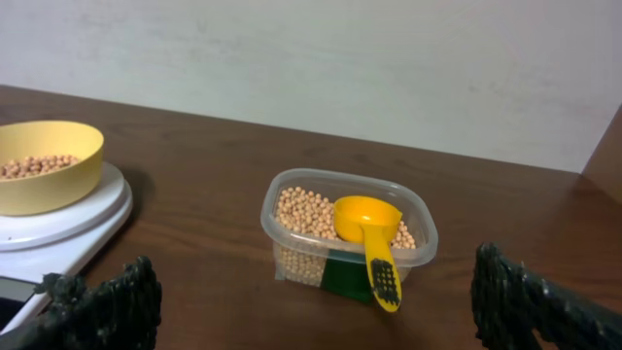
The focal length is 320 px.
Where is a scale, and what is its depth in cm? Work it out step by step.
Location: (51, 241)
Opposite edges: (23, 217), (79, 271)
Apparent size = √((79 - 23)² + (271 - 217)²) = 78 px
Real size ≈ 6.9 cm
Depth = focal length · real size / apparent size = 320 · 6.9 / 78 = 28.3 cm
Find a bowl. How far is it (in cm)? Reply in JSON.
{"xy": [35, 194], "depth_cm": 25.9}
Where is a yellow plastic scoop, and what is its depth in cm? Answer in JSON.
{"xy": [362, 227], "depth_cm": 27.6}
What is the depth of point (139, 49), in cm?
56.0
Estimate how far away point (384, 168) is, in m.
0.539
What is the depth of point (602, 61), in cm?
54.7
